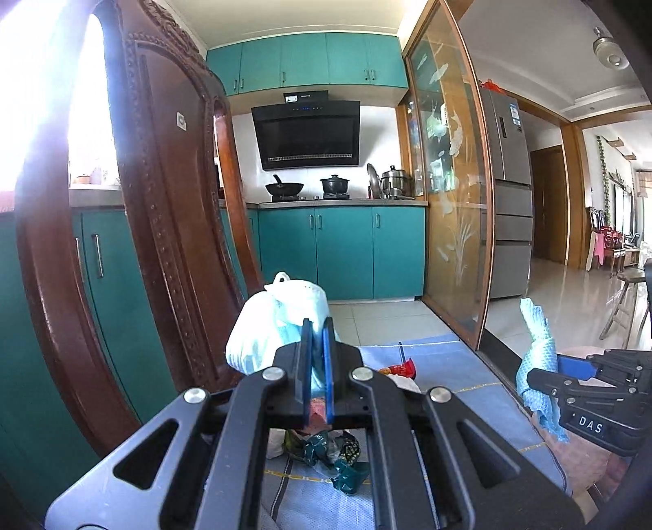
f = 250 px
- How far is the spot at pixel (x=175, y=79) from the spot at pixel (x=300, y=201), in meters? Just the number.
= 1.549
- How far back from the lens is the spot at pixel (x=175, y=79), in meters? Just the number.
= 0.217
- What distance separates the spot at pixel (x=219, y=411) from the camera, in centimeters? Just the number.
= 6.1
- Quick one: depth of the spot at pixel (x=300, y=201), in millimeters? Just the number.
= 1750
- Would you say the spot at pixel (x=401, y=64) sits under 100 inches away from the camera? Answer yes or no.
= yes
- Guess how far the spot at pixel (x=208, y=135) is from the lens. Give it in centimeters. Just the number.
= 31.7
